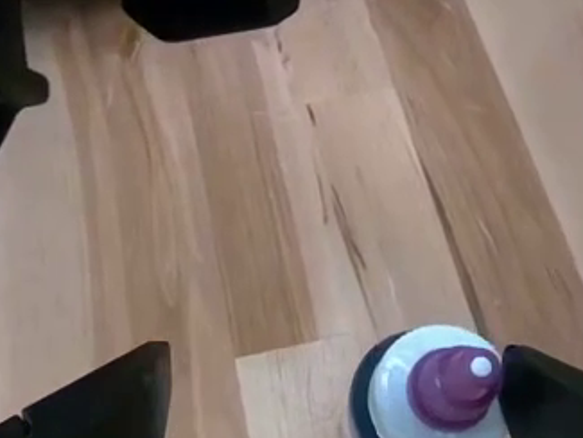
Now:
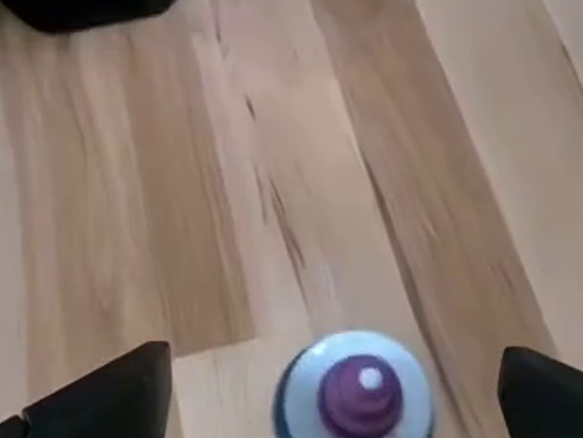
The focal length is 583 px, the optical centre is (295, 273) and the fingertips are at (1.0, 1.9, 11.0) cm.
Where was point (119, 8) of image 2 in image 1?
[243, 18]
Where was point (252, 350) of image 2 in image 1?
[315, 351]
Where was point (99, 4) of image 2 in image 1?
[215, 8]
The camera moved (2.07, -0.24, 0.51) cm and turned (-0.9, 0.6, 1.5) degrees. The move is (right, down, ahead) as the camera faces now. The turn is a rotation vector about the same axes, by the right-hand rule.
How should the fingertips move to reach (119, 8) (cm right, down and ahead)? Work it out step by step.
In image 1: (243, 18)
Lens distortion: small
Corrected for the turn = (243, 18) rotated by (0.9, -0.6, -1.5) degrees = (230, 8)
Disparity in x = 230 - 119 = 111 px
Pixels from centre = 230 - 295 = -65 px
Depth = (focal length * move right - pixels from centre * move ahead) / disparity = (583 * 2.07 - (-65) * 0.51) / 111 = (1206.81 - (-33.15)) / 111 = 1239.96 / 111 = 11.2 cm
Right of the camera = (x - centre x) * depth / focal length = (119 - 295) * 11.2 / 583 = -3.4 cm
Down from the camera = (y - centre y) * depth / focal length = (8 - 273) * 11.2 / 583 = -5.1 cm
Offset = (right, down, depth) - fingertips = (-3.4, -5.1, 11.2) - (1.0, 1.9, 11.0) = (-4.4, -7.0, 0.2) cm
Would the fingertips close on that exact spot? no
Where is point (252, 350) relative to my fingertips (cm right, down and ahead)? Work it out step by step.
In image 1: (315, 351)
Lens distortion: small
Corrected for the turn = (315, 351) rotated by (0.9, -0.6, -1.5) degrees = (311, 341)
Disparity in x = 311 - 252 = 59 px
Pixels from centre = 311 - 295 = 16 px
Depth = (focal length * move right - pixels from centre * move ahead) / disparity = (583 * 2.07 - 16 * 0.51) / 59 = (1206.81 - 8.16) / 59 = 1198.65 / 59 = 20.3 cm
Right of the camera = (x - centre x) * depth / focal length = (252 - 295) * 20.3 / 583 = -1.5 cm
Down from the camera = (y - centre y) * depth / focal length = (350 - 273) * 20.3 / 583 = 2.7 cm
Offset = (right, down, depth) - fingertips = (-1.5, 2.7, 20.3) - (1.0, 1.9, 11.0) = (-2.5, 0.8, 9.3) cm
Would the fingertips close on that exact spot? no
